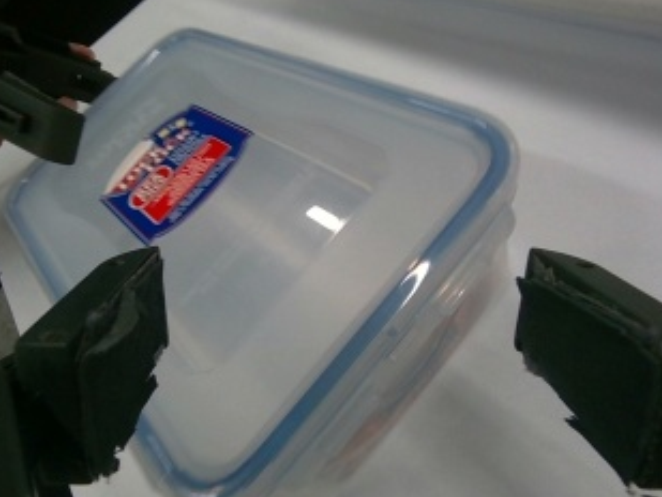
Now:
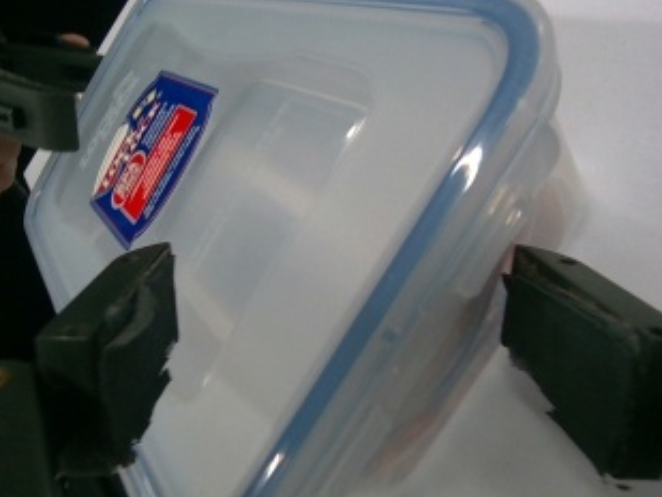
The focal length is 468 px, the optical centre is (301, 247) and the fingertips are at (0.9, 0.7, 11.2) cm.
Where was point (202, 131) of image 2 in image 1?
[236, 162]
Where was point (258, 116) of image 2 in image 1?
[286, 163]
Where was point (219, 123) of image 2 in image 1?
[251, 160]
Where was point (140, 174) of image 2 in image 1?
[165, 184]
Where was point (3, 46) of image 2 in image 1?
[19, 46]
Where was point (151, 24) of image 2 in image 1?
[178, 62]
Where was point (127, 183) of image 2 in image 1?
[149, 189]
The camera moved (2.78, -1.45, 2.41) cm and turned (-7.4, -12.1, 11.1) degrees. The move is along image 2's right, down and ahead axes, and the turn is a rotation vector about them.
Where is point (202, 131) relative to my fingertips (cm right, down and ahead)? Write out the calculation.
Same point in image 1: (236, 162)
Lens distortion: small
With the camera's turn undone = (236, 162) rotated by (7.4, 12.1, -11.1) degrees = (313, 104)
Shift in x = 313 - 202 = 111 px
Pixels from centre = 313 - 301 = 12 px
Depth = (focal length · move right - pixels from centre · move ahead) / shift = (468 · 2.78 - 12 · 2.41) / 111 = (1301.04 - 28.92) / 111 = 1272.12 / 111 = 11.5 cm
Right of the camera = (x - centre x) · depth / focal length = (202 - 301) · 11.5 / 468 = -2.4 cm
Down from the camera = (y - centre y) · depth / focal length = (131 - 247) · 11.5 / 468 = -2.9 cm
Offset = (right, down, depth) - fingertips = (-2.4, -2.9, 11.5) - (0.9, 0.7, 11.2) = (-3.3, -3.6, 0.3) cm
Between the fingers? no
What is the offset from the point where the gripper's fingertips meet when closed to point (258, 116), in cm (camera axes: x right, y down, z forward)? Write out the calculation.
Same point in image 1: (286, 163)
Lens distortion: small
With the camera's turn undone = (286, 163) rotated by (7.4, 12.1, -11.1) degrees = (364, 92)
Shift in x = 364 - 258 = 106 px
Pixels from centre = 364 - 301 = 63 px
Depth = (focal length · move right - pixels from centre · move ahead) / shift = (468 · 2.78 - 63 · 2.41) / 106 = (1301.04 - 151.83) / 106 = 1149.21 / 106 = 10.8 cm
Right of the camera = (x - centre x) · depth / focal length = (258 - 301) · 10.8 / 468 = -1.0 cm
Down from the camera = (y - centre y) · depth / focal length = (116 - 247) · 10.8 / 468 = -3.0 cm
Offset = (right, down, depth) - fingertips = (-1.0, -3.0, 10.8) - (0.9, 0.7, 11.2) = (-1.9, -3.7, -0.4) cm
Between the fingers? no
